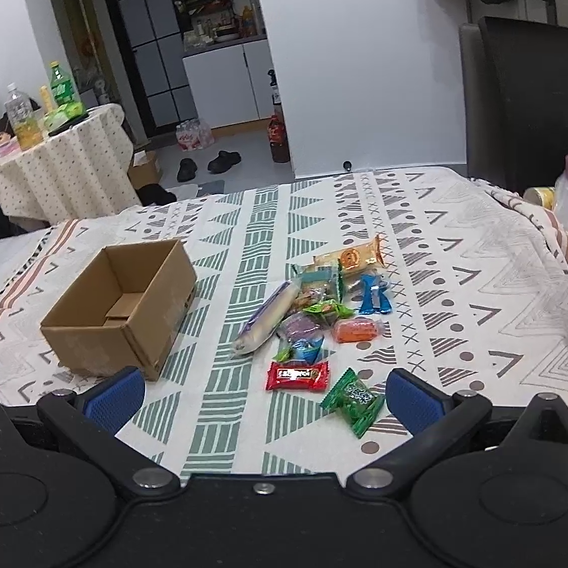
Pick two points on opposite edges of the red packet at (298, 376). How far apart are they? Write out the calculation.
Physical size ≈ 7.1 cm
Opposite edges: (267, 376), (329, 376)
Size in pixels = 329 - 267 = 62 px
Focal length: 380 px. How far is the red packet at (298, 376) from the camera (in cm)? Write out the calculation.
Depth = focal length × physical size / size in pixels = 380 × 7.1 / 62 = 43.5 cm
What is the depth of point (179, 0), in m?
2.546
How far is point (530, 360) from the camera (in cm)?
34.2
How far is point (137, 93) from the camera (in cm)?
317.5
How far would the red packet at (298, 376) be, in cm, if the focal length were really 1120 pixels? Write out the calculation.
Depth = focal length × physical size / size in pixels = 1120 × 7.1 / 62 = 128.3 cm
